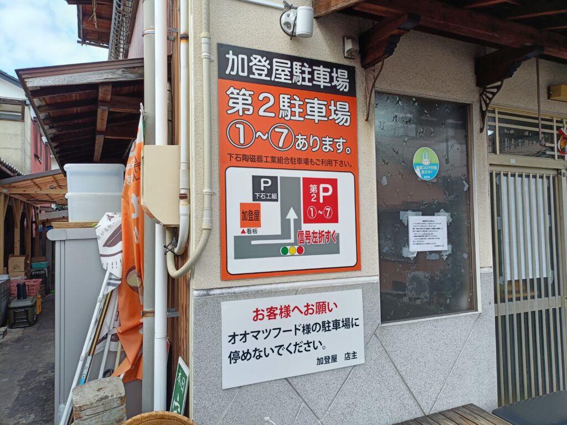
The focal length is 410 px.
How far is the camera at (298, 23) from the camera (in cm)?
208.0
